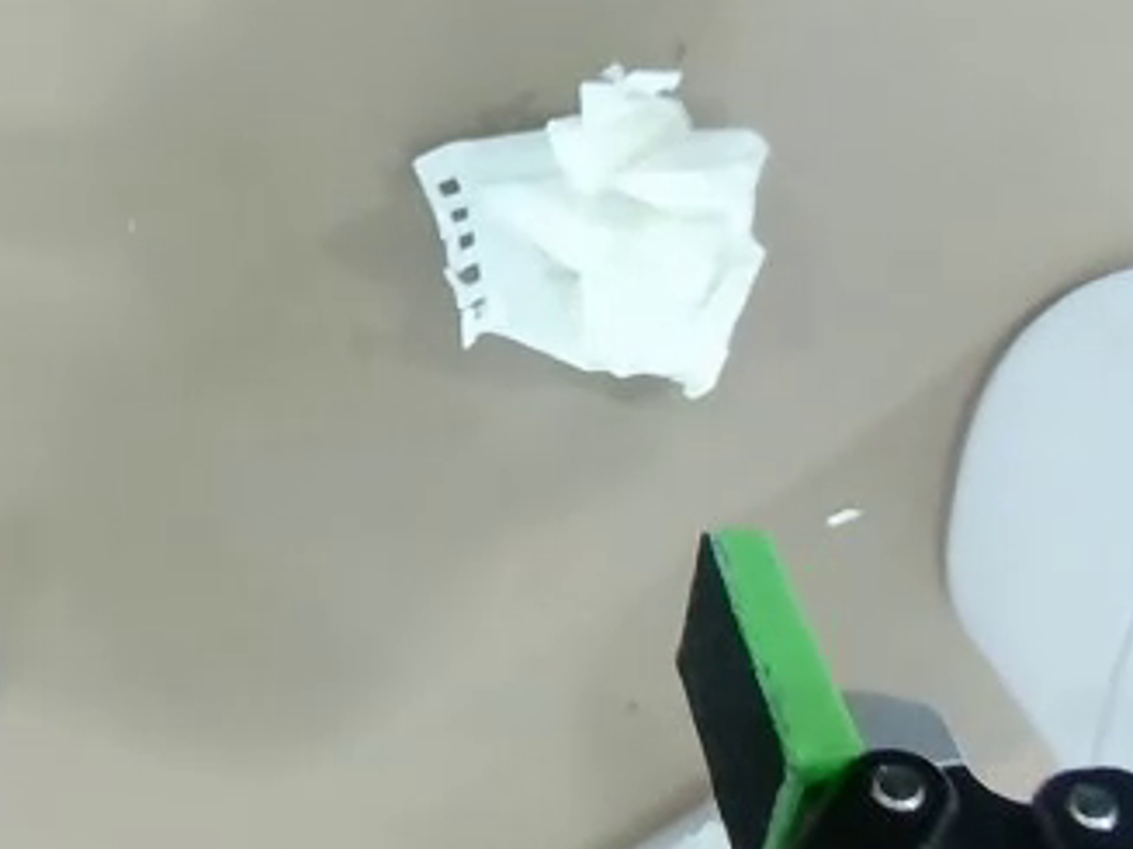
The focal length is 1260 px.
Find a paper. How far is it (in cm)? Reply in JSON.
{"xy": [601, 247], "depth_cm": 26.3}
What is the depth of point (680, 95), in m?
0.285
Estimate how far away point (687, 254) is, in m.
0.265
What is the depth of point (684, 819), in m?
0.355
